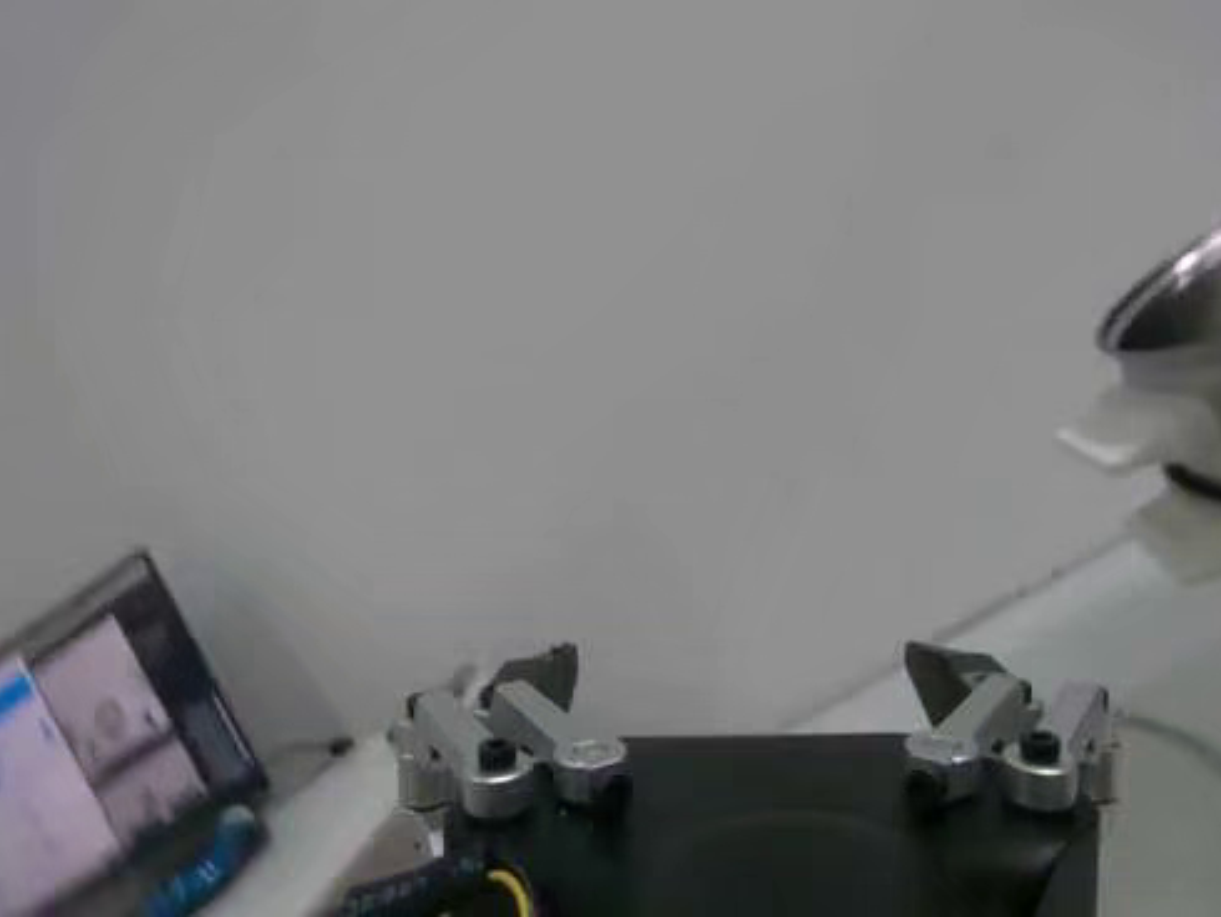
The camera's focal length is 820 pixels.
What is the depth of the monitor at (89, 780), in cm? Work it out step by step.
Physical span ≈ 23.7 cm
Edge pixels: (11, 641), (132, 856)
Span in the image = √((132 - 11)² + (856 - 641)²) = 247 px
Depth = focal length · physical span / span in the image = 820 · 23.7 / 247 = 78.7 cm
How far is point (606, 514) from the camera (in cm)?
75.3
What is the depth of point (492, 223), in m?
0.719
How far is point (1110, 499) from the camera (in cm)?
68.5
